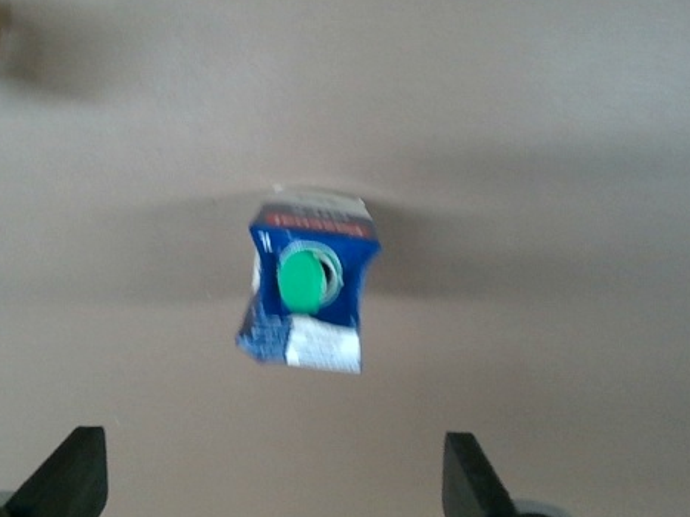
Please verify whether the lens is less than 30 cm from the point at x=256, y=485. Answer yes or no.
no
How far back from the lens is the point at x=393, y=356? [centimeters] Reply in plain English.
Roughly 52.1 cm.
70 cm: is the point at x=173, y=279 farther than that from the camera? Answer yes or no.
no
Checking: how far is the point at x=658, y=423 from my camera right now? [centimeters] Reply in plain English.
I'd say 54.5 cm.
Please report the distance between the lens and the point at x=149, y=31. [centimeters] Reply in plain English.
The camera is 44.8 cm from the point at x=149, y=31.
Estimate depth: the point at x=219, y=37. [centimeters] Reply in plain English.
45.1 cm.
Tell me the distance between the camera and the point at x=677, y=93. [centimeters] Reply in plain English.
About 47.6 cm from the camera.
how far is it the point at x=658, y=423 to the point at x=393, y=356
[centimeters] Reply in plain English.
About 25.5 cm.
